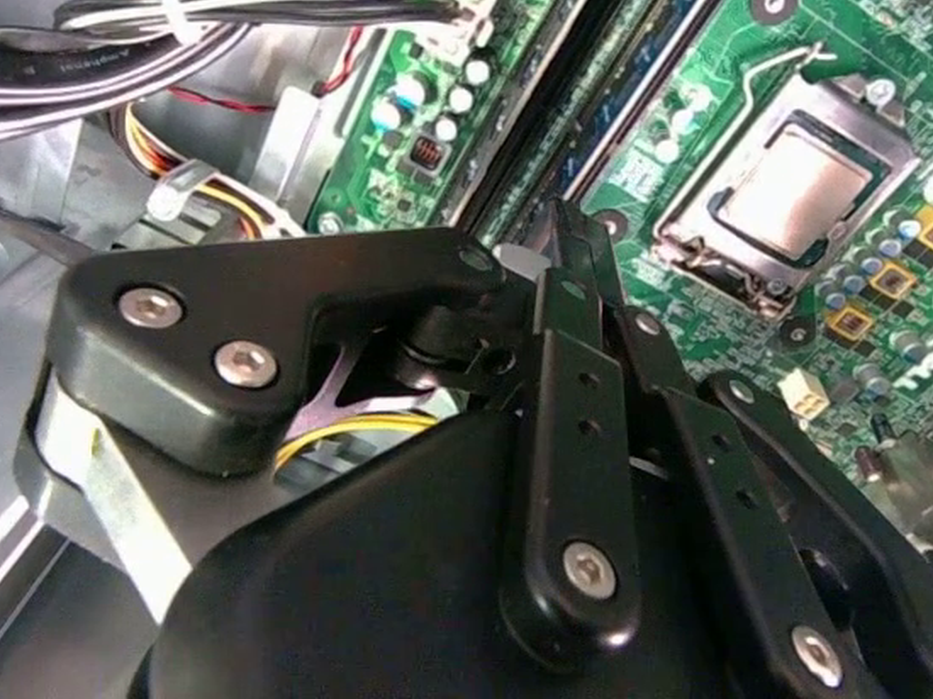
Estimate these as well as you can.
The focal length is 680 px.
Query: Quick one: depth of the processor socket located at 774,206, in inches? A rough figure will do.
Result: I'd estimate 8 inches.
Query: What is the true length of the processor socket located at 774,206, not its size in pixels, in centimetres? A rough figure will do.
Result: Best guess, 7 centimetres.
